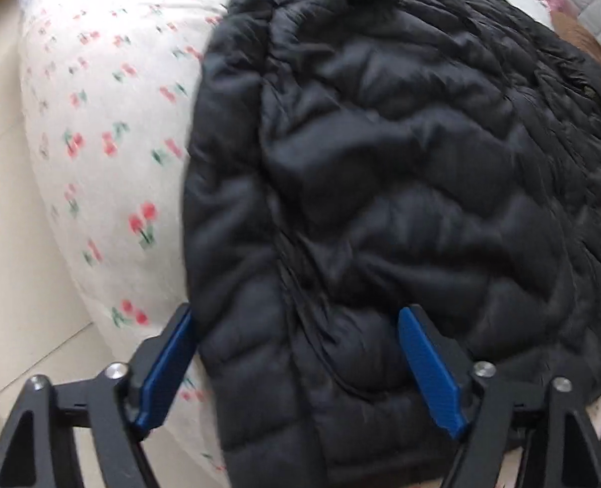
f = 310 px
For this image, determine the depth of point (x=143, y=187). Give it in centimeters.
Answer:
approximately 12.1 cm
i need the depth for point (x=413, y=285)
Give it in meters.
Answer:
approximately 0.127 m
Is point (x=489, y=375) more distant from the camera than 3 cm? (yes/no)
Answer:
yes
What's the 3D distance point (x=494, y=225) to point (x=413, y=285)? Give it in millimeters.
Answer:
approximately 67 mm
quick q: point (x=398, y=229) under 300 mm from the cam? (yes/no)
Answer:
yes
